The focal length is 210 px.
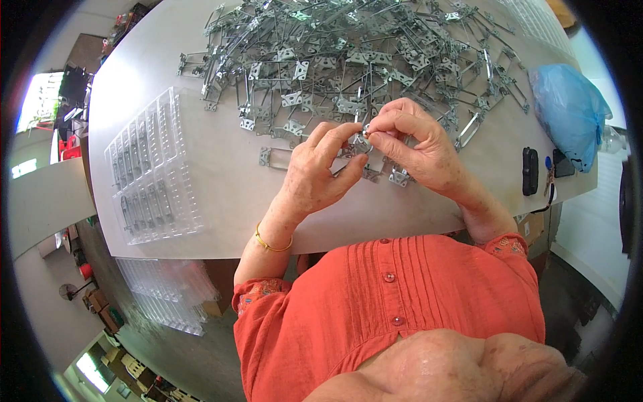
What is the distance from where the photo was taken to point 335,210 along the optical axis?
1.181 ft

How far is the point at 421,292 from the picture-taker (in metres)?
0.206

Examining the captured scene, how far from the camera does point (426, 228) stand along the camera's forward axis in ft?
1.160

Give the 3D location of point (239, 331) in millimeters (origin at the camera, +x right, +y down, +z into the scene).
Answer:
(-125, 188, 249)

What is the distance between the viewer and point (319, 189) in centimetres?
25.2

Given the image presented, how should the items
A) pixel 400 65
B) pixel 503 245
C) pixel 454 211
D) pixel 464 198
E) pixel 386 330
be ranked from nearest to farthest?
1. pixel 386 330
2. pixel 464 198
3. pixel 503 245
4. pixel 400 65
5. pixel 454 211

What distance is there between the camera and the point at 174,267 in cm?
55.4

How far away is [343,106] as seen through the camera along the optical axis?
28.0 centimetres

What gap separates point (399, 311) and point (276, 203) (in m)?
0.216

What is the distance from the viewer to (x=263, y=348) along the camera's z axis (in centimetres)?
20.7

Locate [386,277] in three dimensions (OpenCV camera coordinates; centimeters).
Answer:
(7.9, 8.8, 23.4)

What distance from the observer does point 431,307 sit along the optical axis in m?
0.187

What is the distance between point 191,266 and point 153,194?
33.5 centimetres

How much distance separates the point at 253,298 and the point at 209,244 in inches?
8.46

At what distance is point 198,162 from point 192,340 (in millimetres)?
2574

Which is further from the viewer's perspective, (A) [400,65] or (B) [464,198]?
(A) [400,65]

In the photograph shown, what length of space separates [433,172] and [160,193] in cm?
55.9

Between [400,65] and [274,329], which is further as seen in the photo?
[400,65]

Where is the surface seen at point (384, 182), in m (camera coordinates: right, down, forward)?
(0.106, -0.042, 0.343)

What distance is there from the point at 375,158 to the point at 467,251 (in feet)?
0.689

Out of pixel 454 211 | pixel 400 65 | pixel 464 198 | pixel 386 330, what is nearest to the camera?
pixel 386 330

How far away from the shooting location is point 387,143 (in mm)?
220

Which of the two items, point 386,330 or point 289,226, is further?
point 289,226
